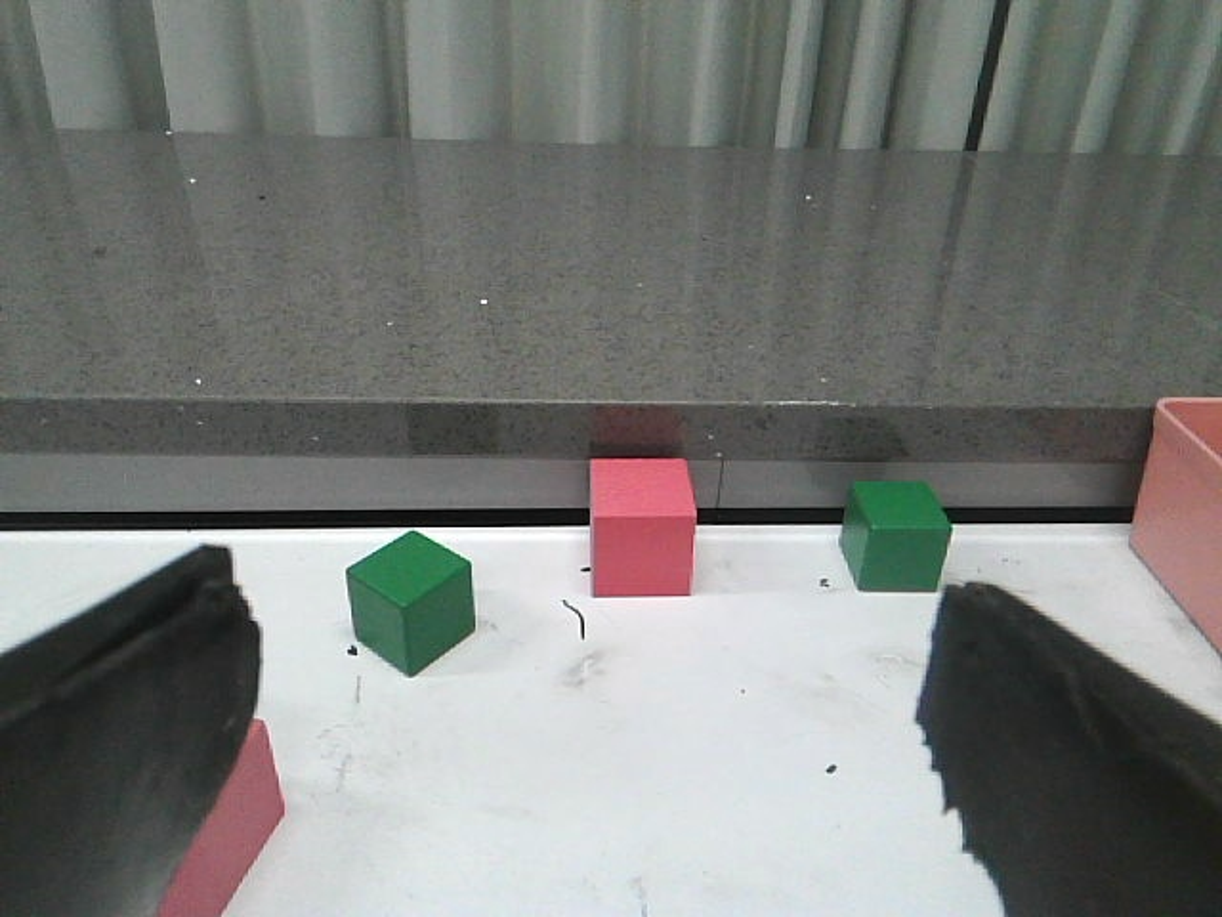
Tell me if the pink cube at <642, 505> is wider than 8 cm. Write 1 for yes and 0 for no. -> 0
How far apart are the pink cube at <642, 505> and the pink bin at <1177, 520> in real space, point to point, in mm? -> Around 315 mm, point to point.
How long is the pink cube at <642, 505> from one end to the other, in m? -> My estimate is 0.081 m.
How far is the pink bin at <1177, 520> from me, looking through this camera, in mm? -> 554 mm from the camera.
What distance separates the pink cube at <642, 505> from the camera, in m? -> It's about 0.535 m away.
